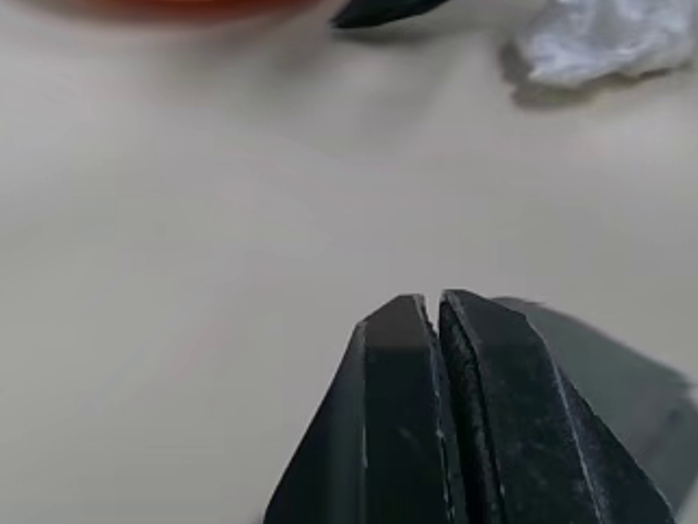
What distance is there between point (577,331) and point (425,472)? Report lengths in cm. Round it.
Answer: approx 16 cm
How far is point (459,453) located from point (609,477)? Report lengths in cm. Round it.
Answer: Somewhere around 1 cm.
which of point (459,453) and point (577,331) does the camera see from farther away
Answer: Point (577,331) is further.
